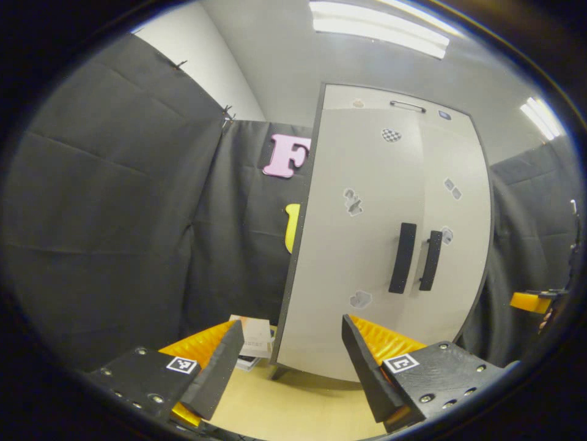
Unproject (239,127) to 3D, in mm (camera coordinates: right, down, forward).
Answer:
(-381, -753, 1212)

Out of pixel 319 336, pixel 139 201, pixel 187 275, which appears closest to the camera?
pixel 319 336

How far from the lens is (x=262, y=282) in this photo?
1.012m

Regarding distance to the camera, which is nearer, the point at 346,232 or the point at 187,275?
the point at 346,232

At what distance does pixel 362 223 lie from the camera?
1.208 feet

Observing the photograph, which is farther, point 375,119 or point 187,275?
point 187,275

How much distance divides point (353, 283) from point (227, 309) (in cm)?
92.4

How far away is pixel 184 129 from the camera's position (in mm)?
889

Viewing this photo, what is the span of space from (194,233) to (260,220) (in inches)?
16.54

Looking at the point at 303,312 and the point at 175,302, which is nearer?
the point at 303,312

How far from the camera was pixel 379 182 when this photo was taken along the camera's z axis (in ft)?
1.200

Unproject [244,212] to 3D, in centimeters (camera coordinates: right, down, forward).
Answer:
(-27.7, -5.4, 108.8)

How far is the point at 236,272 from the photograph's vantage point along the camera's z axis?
102.3 cm

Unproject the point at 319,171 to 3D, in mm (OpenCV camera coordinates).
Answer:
(59, -124, 423)

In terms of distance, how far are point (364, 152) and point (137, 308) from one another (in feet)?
3.802

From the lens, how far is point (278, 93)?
7.166ft

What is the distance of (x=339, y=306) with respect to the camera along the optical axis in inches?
13.99

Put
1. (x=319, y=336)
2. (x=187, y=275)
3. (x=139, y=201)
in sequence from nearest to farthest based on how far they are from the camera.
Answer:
(x=319, y=336) → (x=139, y=201) → (x=187, y=275)

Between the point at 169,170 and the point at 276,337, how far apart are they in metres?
0.982

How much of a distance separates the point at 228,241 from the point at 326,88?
960 millimetres

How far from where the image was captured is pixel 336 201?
0.397 meters

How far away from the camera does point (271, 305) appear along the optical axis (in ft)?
3.244

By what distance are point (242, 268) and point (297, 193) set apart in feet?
1.883
